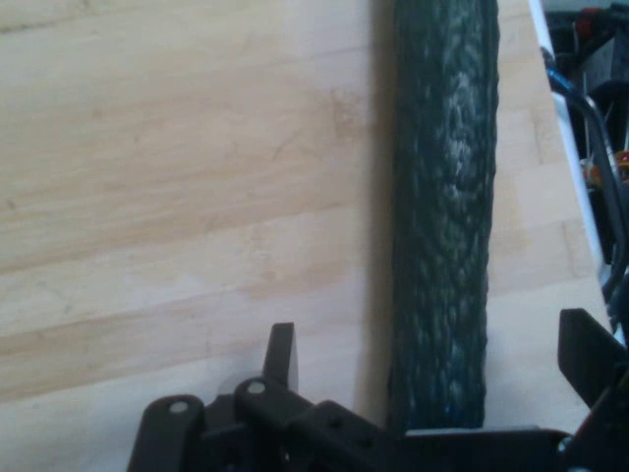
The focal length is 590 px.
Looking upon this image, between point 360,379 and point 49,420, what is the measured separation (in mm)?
114

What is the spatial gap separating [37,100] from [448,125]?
0.507 feet

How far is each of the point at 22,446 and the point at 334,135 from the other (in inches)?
6.39

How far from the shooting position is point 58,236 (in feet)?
0.738

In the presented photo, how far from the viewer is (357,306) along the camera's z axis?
0.225 metres

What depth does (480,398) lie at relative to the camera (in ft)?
0.645

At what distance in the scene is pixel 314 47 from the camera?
0.236 meters

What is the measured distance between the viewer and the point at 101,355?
0.722 feet

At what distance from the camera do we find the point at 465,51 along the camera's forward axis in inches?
7.83

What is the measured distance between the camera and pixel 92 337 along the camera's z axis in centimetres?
22.1

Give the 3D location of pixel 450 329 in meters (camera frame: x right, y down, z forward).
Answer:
(0.044, 0.031, 0.193)

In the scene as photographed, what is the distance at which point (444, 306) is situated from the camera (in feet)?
0.635

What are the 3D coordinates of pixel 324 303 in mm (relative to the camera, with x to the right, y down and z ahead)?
(4, 26, 225)

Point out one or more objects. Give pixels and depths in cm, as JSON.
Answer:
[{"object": "cucumber", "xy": [442, 236], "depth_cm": 19.5}]

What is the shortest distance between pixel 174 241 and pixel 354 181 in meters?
0.073
